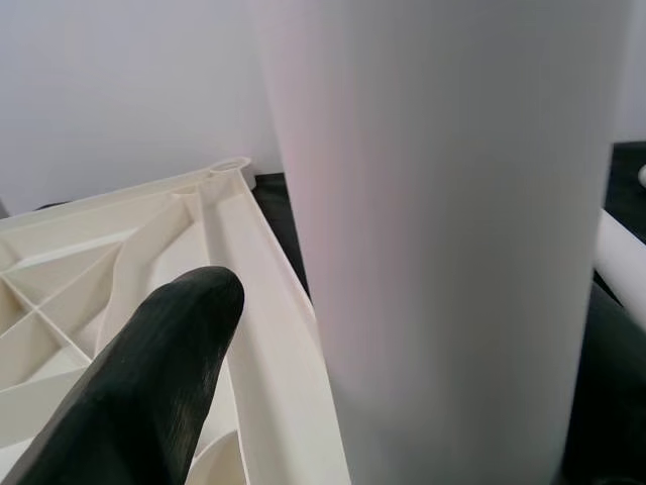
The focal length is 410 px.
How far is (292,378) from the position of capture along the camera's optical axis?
0.225 meters

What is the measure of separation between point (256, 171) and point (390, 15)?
1.664 ft

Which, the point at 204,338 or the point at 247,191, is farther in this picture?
the point at 247,191

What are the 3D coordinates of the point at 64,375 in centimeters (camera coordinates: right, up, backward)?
(-15.2, -8.1, -23.8)

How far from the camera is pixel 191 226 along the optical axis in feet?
1.492

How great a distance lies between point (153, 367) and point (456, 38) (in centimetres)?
5.7

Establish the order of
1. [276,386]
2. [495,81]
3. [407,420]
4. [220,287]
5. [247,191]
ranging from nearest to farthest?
[495,81]
[407,420]
[220,287]
[276,386]
[247,191]

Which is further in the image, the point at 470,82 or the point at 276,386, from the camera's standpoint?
the point at 276,386

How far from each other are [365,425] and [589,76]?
53 mm

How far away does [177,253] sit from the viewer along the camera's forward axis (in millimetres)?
394

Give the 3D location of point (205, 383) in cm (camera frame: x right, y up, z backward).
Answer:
(-2.0, -2.5, -7.0)

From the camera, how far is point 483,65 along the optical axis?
1.29 inches

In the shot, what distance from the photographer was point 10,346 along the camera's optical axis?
0.887 feet

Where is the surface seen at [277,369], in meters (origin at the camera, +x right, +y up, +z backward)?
(-0.027, -0.075, -0.232)

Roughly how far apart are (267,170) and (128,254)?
0.218 meters

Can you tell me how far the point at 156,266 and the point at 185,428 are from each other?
33.6 centimetres

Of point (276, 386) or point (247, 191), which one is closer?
point (276, 386)

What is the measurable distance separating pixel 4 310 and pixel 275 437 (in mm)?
269

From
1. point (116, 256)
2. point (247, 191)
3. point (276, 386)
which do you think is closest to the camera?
point (276, 386)

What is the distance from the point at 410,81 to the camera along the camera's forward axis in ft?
0.114

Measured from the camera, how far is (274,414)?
7.92 inches

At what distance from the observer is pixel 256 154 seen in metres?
0.517

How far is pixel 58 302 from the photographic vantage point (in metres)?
0.299
